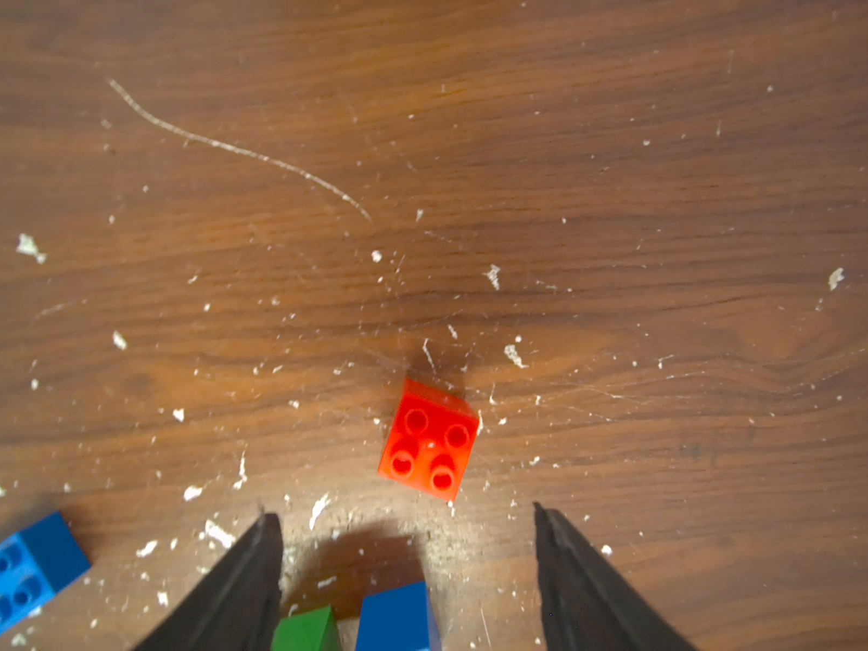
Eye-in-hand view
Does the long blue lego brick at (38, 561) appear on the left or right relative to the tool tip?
Left!

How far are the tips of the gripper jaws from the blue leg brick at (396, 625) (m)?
0.093 m from the fingertips.

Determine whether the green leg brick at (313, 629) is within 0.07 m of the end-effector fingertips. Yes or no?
no

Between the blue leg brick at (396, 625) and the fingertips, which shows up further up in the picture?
In the picture, the fingertips appear further up.

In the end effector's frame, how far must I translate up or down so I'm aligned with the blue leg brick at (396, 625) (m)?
Go 0.090 m down.

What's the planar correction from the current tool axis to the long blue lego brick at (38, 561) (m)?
You'd move 0.161 m left and 0.071 m down.

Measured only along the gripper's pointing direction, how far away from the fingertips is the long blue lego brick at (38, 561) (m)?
0.038 m in the pointing direction.

